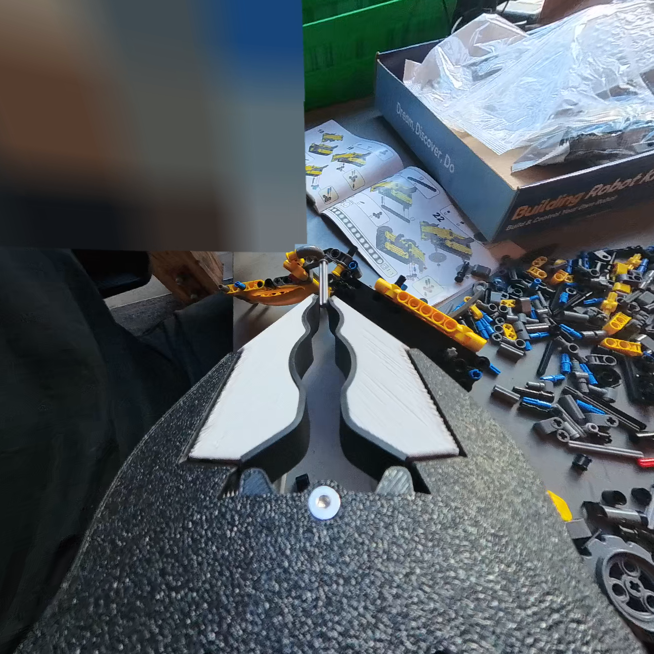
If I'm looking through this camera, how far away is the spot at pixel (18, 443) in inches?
Roughly 6.7 inches.

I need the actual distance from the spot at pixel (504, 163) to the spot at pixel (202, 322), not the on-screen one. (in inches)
Around 16.8 inches, point to point.

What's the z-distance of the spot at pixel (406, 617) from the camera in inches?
1.5 inches.

